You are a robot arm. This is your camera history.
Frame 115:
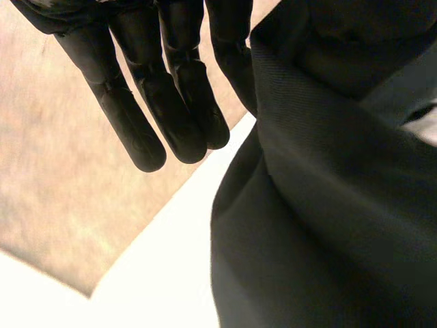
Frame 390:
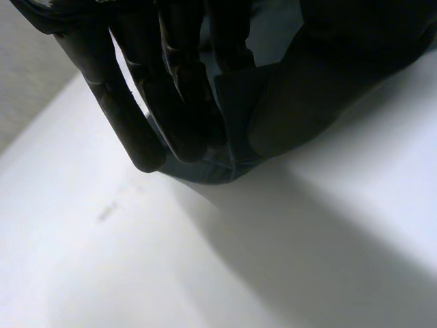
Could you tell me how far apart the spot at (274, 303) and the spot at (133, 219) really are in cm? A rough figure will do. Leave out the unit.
16
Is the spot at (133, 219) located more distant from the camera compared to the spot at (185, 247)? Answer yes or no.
yes
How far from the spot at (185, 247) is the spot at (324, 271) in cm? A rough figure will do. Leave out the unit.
11
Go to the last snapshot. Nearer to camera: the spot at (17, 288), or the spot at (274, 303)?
spot at (274, 303)
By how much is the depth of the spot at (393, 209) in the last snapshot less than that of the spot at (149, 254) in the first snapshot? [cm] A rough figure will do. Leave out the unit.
49
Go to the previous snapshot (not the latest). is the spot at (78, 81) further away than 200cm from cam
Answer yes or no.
no
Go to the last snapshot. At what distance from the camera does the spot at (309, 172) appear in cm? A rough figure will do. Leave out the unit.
19
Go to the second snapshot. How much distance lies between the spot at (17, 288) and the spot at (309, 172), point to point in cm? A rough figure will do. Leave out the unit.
36
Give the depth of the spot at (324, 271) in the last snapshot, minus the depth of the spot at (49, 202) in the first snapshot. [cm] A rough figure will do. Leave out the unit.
-52
